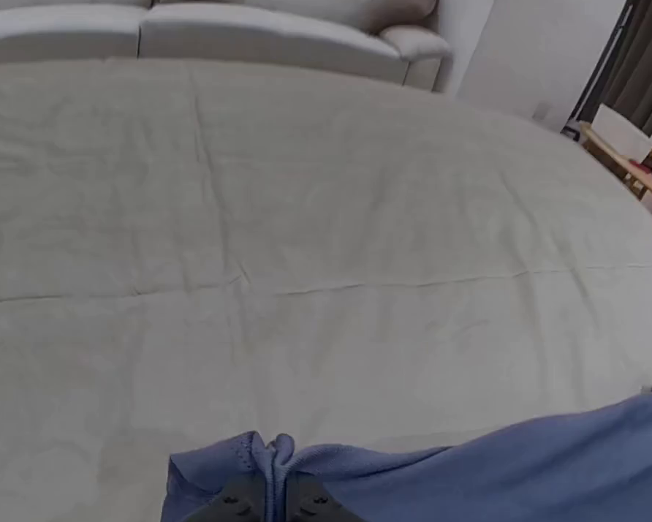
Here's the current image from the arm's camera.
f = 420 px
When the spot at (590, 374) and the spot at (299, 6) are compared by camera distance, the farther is the spot at (299, 6).
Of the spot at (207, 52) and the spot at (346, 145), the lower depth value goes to the spot at (346, 145).
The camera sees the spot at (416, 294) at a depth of 38 centimetres.
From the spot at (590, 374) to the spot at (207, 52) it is 169 centimetres.
